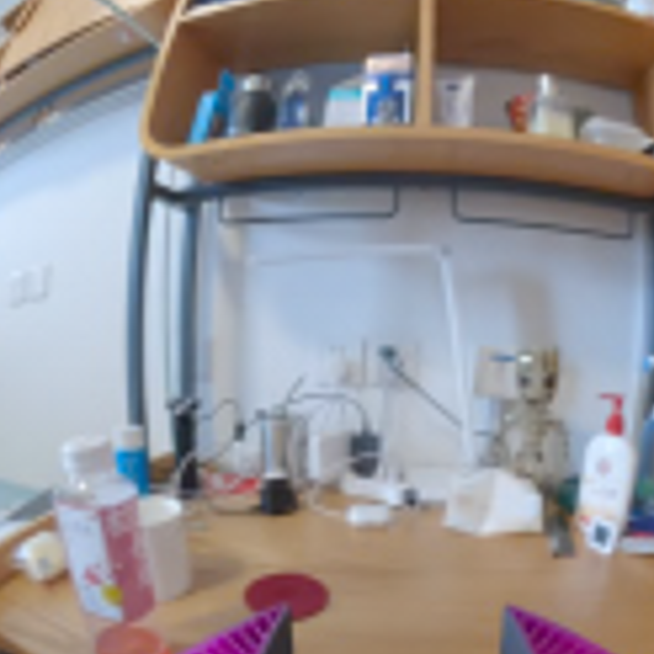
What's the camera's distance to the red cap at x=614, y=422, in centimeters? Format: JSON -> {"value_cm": 51.3}
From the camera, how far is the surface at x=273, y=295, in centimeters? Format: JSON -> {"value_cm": 84.0}
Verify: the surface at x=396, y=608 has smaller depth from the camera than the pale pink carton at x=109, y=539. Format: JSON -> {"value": false}
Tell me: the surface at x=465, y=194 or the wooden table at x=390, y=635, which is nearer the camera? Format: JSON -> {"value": "wooden table at x=390, y=635"}
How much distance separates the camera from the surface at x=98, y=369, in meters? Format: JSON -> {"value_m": 0.939}
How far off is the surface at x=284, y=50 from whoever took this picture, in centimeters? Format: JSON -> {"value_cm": 75.1}
